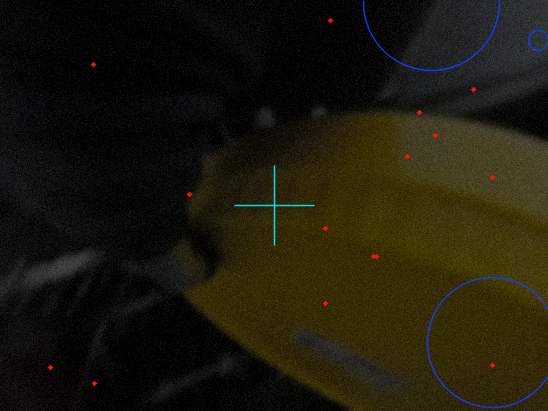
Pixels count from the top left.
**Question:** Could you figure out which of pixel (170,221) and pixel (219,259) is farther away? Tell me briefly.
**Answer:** Looking at pixel (170,221) and pixel (219,259), the one further back is pixel (219,259).

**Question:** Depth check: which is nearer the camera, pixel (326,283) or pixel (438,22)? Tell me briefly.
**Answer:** Of pixel (326,283) and pixel (438,22), the one in front from the camera's view is pixel (326,283).

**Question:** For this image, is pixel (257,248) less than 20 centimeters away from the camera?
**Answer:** yep

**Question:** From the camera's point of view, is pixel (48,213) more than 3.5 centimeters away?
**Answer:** yep

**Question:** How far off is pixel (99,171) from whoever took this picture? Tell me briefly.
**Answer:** Looking through the camera, pixel (99,171) is about 5.3 centimeters away.

